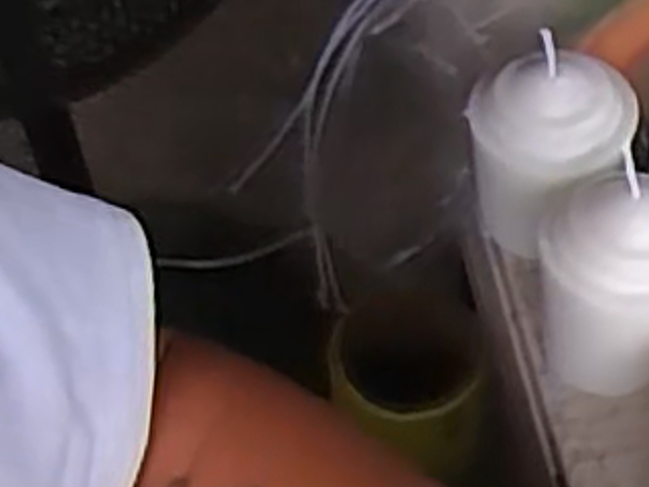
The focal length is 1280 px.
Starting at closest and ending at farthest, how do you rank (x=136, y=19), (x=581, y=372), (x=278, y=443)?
(x=278, y=443) < (x=581, y=372) < (x=136, y=19)

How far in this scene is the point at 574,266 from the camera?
40.1cm

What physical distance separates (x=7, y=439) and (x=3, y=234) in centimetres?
5.3

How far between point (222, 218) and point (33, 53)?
65.0 centimetres

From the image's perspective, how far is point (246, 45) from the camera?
1.651 metres

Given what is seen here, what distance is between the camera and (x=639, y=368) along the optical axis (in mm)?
435

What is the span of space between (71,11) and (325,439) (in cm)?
46.6

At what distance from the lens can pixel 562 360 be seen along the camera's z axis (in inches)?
17.22

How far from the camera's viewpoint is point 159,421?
0.385m

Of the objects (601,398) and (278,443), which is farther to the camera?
(601,398)

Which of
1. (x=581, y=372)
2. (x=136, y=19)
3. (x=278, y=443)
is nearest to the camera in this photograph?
(x=278, y=443)

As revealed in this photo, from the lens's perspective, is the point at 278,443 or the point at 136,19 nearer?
the point at 278,443

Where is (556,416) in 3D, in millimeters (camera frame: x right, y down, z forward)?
(80, 60, 437)

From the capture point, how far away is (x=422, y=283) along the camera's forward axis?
2.725ft

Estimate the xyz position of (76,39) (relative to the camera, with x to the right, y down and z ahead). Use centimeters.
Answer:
(-15.1, -12.5, 79.7)

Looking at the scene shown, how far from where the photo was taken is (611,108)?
43.1cm

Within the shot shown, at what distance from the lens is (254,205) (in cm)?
142.4

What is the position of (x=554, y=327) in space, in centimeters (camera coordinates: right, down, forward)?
(7.7, 2.8, 42.7)

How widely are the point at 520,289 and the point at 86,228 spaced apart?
174 mm

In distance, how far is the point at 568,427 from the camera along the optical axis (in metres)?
0.435

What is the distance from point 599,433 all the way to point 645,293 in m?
0.063

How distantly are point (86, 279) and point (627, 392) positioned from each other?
19.1cm
